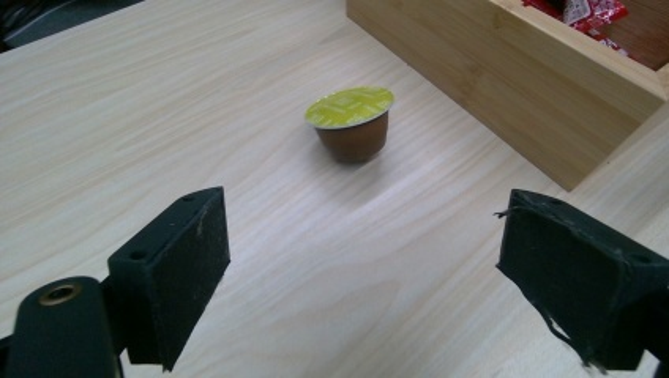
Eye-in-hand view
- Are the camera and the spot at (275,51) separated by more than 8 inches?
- Yes.
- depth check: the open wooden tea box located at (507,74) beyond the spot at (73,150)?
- No.
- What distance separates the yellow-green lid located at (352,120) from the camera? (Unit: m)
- 0.19 meters.
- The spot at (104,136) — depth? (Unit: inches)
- 10 inches.
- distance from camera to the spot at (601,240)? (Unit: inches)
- 3 inches.
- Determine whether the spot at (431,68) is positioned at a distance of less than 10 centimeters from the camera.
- No.
